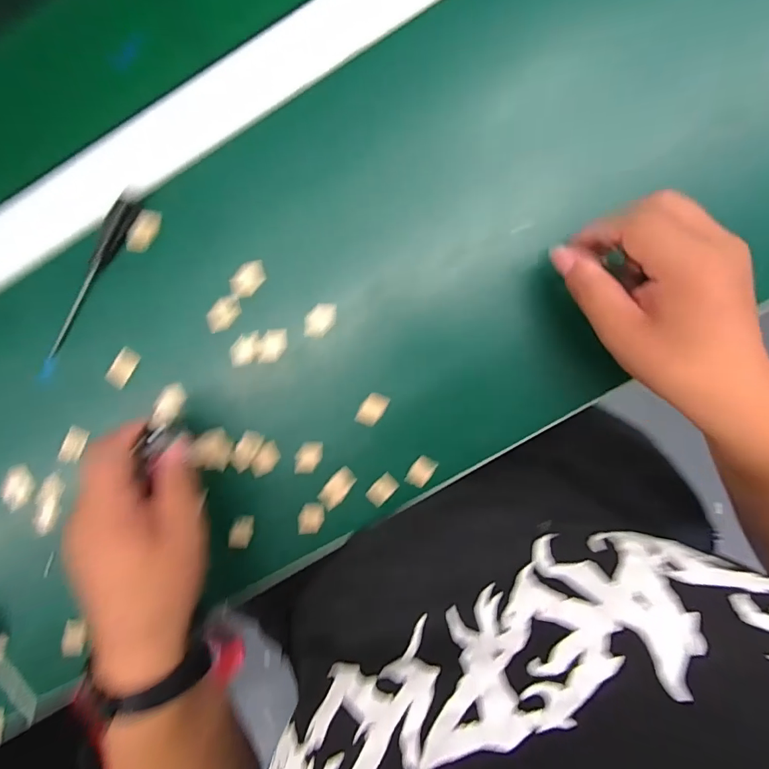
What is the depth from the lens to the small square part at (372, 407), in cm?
34.9
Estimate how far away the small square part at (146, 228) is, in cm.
32.9
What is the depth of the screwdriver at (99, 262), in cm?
32.7
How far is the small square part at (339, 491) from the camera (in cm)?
35.8
